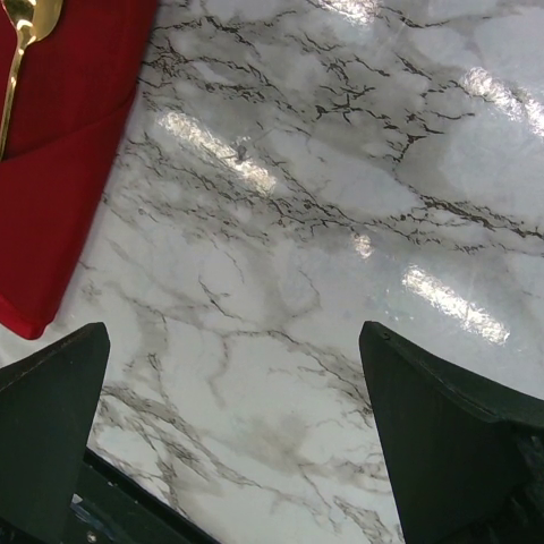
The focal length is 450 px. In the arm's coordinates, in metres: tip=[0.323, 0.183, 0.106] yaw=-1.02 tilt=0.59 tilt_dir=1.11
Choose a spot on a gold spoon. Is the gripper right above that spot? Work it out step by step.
Gold spoon: at (34, 17)
Where the gripper would land: (297, 250)
Gap right in the picture ~ -0.124 m
Gap up in the picture ~ 0.110 m
Picture right, in the arm's axes = (cos(yaw), sin(yaw)) = (cos(-1.02), sin(-1.02)) = (0.523, -0.852)
Picture up, in the arm's axes = (-sin(yaw), cos(yaw)) = (0.852, 0.523)
Move = gap right * picture right + gap up * picture up = -0.124 * (0.523, -0.852) + 0.110 * (0.852, 0.523) = (0.029, 0.163) m
Target = tip + move = (0.323, 0.183) + (0.029, 0.163) = (0.352, 0.346) m
Length of the move = sqrt(0.029**2 + 0.163**2) = 0.166 m
Lined up (within 0.02 m)? 0.166 >= 0.02, so no
